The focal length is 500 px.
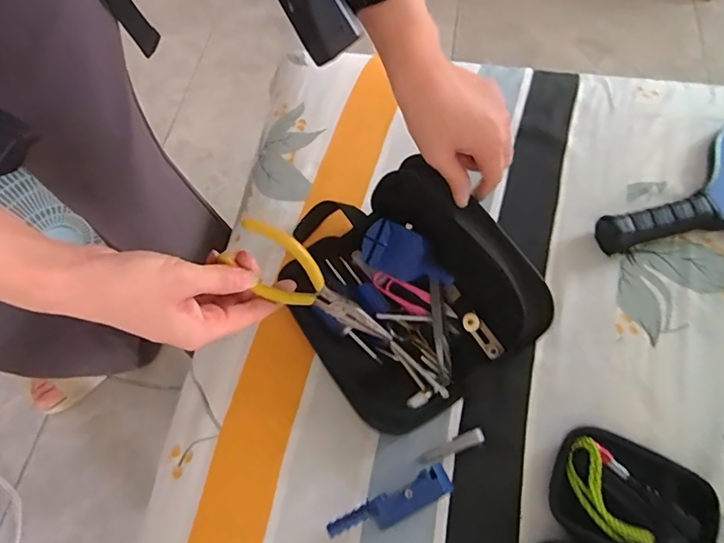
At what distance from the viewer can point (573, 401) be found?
434mm

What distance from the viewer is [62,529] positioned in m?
0.74

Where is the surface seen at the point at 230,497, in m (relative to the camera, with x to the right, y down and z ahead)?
(-0.111, 0.192, 0.420)

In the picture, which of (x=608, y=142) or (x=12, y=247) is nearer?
(x=12, y=247)

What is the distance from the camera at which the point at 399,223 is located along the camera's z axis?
1.555ft

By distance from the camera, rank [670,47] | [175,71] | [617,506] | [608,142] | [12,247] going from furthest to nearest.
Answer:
[670,47] > [175,71] > [608,142] > [617,506] > [12,247]

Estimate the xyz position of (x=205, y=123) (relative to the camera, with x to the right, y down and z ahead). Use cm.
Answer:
(-34.5, -32.6, 109.5)

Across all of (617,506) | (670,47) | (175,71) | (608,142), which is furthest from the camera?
(670,47)

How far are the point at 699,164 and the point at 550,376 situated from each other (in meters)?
0.32

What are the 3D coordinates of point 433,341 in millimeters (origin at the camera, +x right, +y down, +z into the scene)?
(66, 65, 459)

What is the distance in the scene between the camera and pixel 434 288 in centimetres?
46.6

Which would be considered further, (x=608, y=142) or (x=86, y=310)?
(x=608, y=142)

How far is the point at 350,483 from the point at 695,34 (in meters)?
1.42

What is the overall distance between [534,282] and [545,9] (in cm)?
119.7

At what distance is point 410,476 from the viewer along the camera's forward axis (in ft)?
1.38

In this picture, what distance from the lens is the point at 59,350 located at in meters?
0.68

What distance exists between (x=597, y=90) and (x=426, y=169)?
0.32 metres

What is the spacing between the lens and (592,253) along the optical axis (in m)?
0.51

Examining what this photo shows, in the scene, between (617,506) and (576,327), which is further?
(576,327)

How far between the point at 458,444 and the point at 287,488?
0.15 m

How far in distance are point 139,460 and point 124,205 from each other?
503 millimetres

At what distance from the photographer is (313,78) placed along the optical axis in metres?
0.62

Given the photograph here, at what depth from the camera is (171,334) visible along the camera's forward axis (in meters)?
0.30
